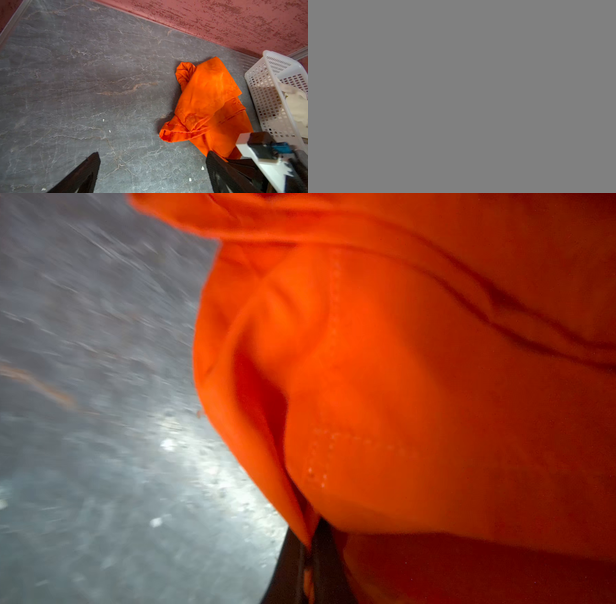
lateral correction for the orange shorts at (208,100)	right
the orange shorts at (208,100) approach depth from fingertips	198 mm
